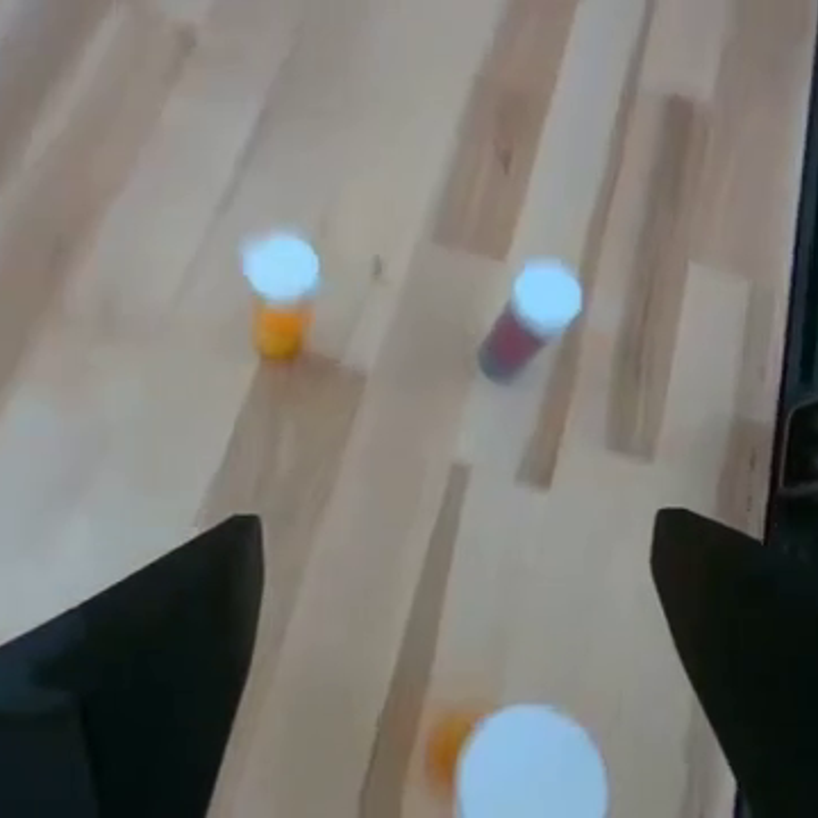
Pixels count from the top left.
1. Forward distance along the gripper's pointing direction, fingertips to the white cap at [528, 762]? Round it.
Roughly 8 centimeters
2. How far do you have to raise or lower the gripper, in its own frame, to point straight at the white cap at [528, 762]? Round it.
12 centimeters down
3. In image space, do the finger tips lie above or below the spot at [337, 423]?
Below
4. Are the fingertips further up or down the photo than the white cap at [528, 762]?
Up
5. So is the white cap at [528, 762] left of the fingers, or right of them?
Right
